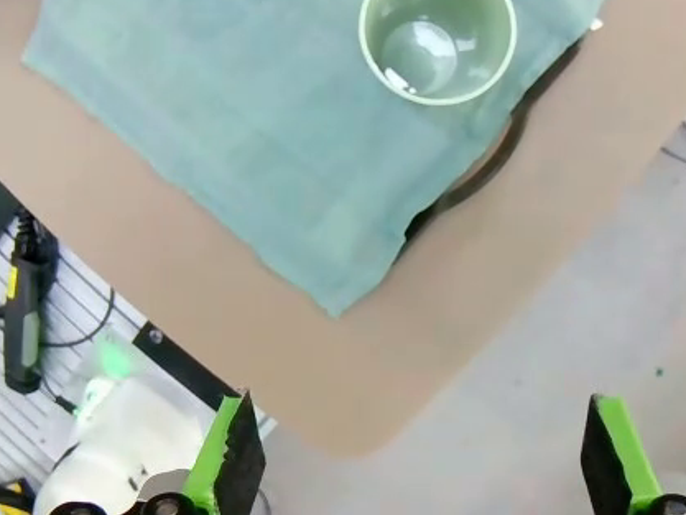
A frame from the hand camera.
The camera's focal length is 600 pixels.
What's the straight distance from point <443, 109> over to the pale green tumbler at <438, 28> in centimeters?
6.7 cm.
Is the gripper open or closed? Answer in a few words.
It is open.
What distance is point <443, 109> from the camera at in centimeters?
46.8 cm.
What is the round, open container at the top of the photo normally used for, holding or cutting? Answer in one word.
Holding
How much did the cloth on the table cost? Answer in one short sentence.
I can't tell the cloth's price from the photo.
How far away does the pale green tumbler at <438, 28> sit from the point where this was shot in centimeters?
45.4 cm.
